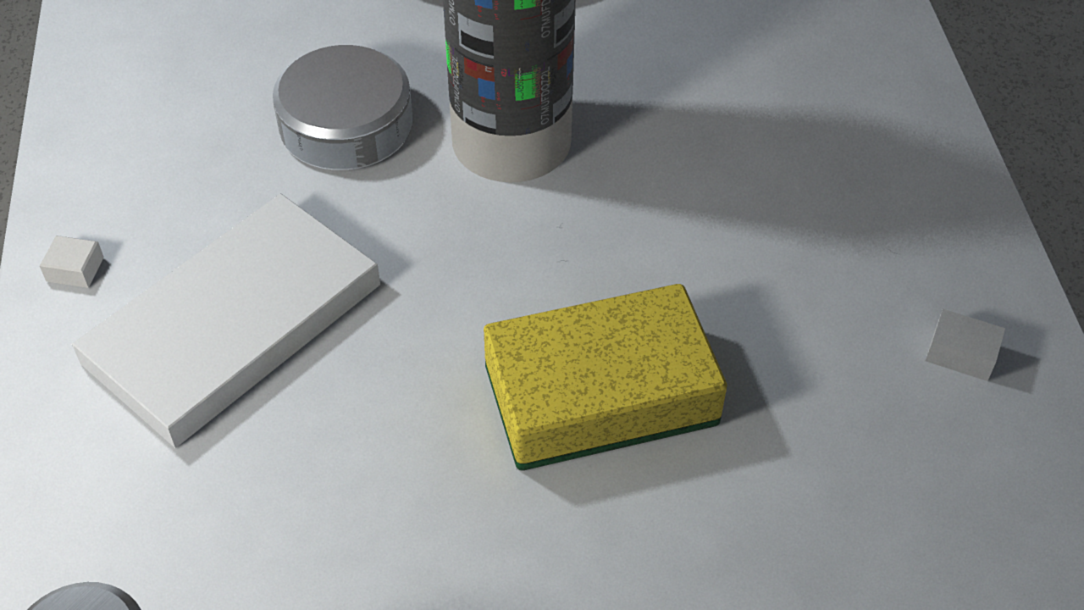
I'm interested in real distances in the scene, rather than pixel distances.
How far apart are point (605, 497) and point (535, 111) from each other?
23.8 centimetres

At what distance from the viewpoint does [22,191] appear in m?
0.85

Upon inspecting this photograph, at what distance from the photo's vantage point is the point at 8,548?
69.6 centimetres

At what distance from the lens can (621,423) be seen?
715 mm

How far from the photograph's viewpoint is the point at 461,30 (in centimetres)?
77.6

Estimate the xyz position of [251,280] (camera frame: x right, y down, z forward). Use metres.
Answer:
(-0.164, -0.014, 0.780)

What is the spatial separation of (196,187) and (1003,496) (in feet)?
1.65

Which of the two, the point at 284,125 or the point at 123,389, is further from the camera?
the point at 284,125

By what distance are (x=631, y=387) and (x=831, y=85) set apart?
1.013 ft

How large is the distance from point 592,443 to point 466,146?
0.22 metres

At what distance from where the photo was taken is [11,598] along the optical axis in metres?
0.68

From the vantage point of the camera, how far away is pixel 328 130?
83.5 centimetres

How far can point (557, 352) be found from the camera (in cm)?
72.9

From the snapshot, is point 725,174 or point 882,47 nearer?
point 725,174

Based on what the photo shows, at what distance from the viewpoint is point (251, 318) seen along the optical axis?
763 mm

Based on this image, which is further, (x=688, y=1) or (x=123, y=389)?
(x=688, y=1)

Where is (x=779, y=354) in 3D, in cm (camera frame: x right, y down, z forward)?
(13.3, 2.8, 77.5)
